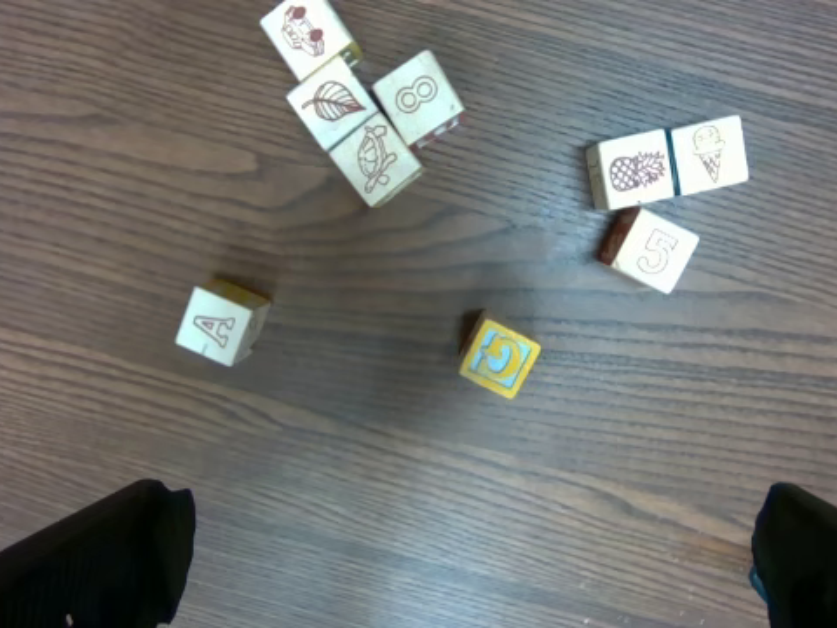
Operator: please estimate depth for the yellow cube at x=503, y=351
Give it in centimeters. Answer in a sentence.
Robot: The estimated depth of the yellow cube at x=503, y=351 from the camera is 26.5 centimeters.
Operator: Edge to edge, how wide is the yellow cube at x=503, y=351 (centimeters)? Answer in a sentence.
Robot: A grasp on the yellow cube at x=503, y=351 requires a jaw opening of about 3.2 centimeters.
